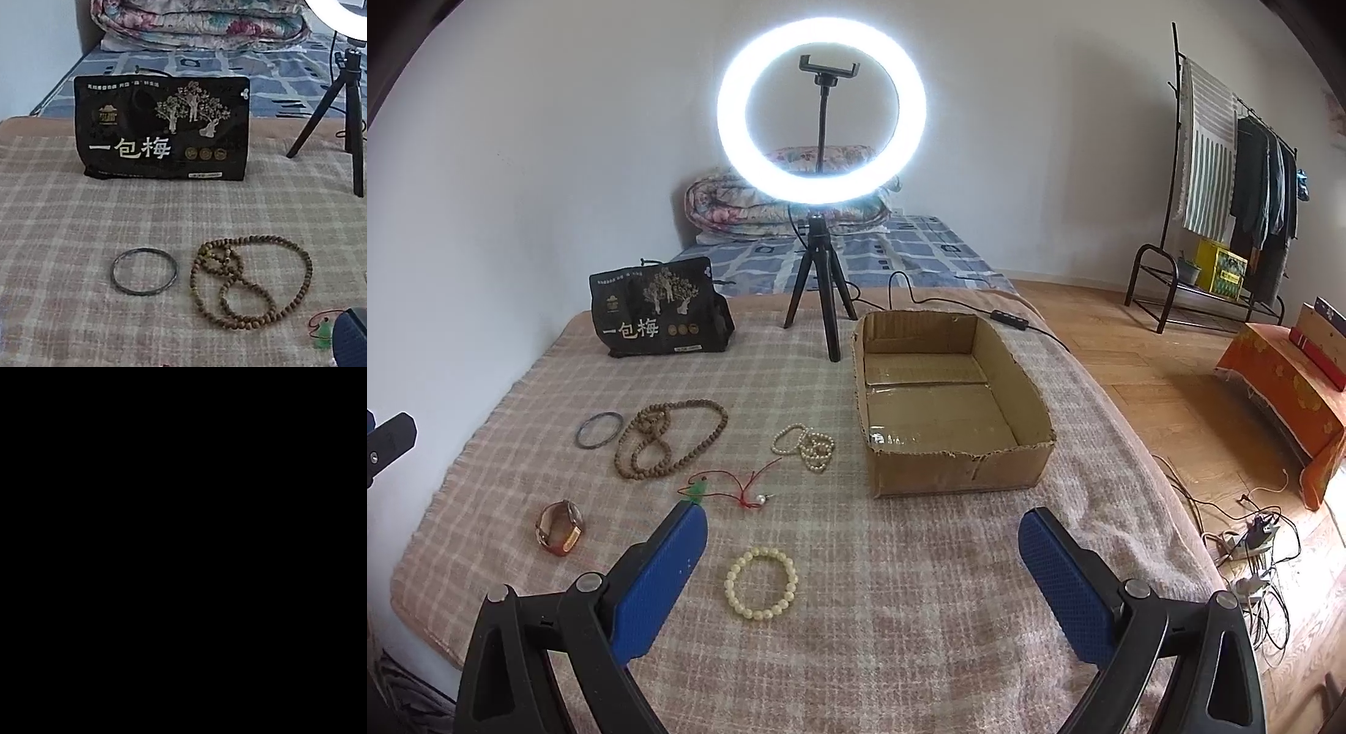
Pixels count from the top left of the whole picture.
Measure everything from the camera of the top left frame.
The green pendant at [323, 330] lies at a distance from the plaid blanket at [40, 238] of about 32.4 centimetres.
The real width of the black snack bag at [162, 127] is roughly 14.4 centimetres.
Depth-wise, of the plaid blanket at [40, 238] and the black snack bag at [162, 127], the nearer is the plaid blanket.
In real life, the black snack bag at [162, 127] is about 23.5 centimetres long.
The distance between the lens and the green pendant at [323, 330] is 34.0 centimetres.
